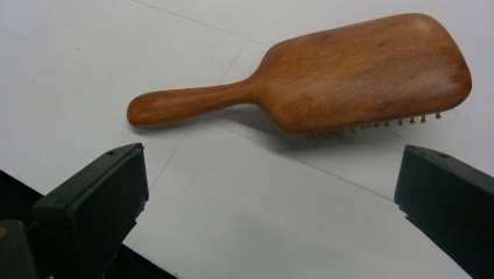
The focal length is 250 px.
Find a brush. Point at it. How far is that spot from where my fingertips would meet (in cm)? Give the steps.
Where the fingertips would meet: at (266, 154), depth ≈ 11.2 cm
Brush: at (325, 74), depth ≈ 16.9 cm
Ahead = object depth - fingertip depth = 16.9 - 11.2 = 5.7 cm
Right of the fingertips ≈ 4.4 cm
Down from the fingertips ≈ -5.0 cm
Straight-line distance = √(ahead² + right² + down²) = √(5.7² + 4.4² + (-5.0)²) = 8.8 cm
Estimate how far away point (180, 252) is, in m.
0.171
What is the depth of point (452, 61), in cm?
15.2
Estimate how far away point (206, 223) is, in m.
0.178
